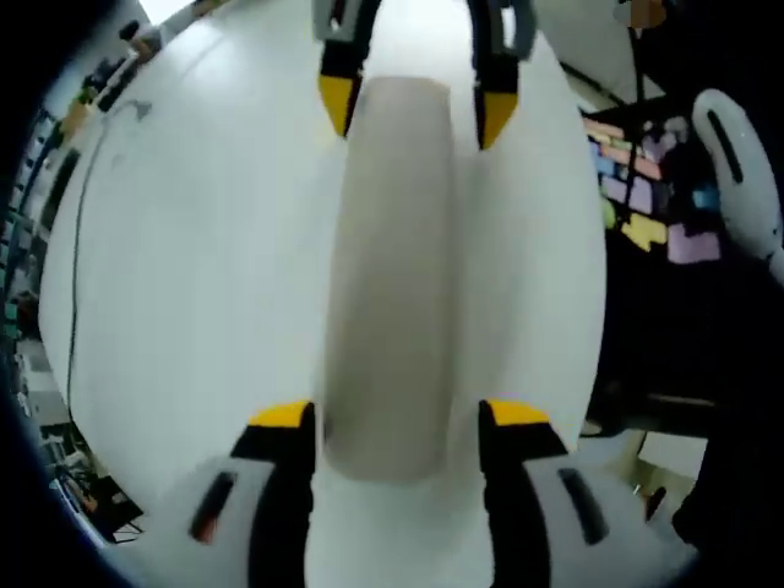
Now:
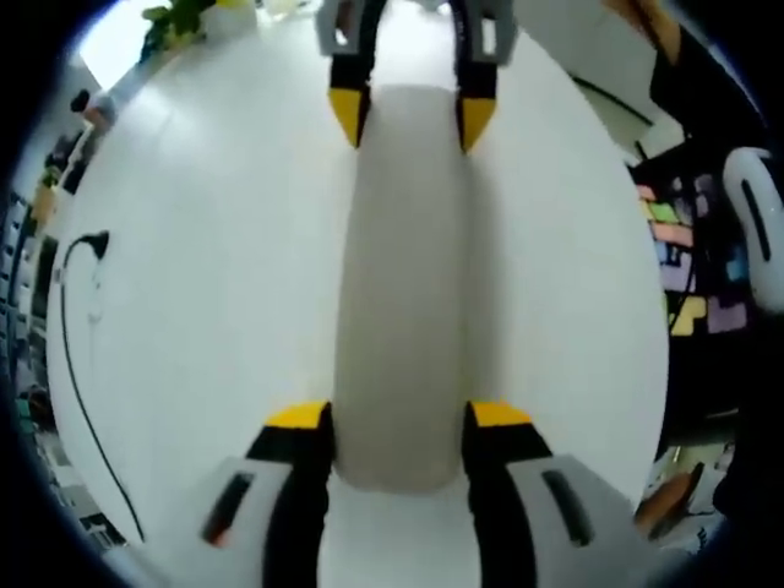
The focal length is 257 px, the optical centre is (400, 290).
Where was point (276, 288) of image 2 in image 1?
[257, 105]
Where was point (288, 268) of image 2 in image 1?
[268, 96]
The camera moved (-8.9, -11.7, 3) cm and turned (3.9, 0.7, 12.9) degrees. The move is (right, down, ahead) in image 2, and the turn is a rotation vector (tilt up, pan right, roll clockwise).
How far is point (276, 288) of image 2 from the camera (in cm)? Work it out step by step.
In image 1: (257, 105)
Lens distortion: too large to triangulate
Depth ≈ 13.1 cm
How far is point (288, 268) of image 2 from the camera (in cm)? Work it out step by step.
In image 1: (268, 96)
Lens distortion: too large to triangulate
Depth ≈ 13.3 cm
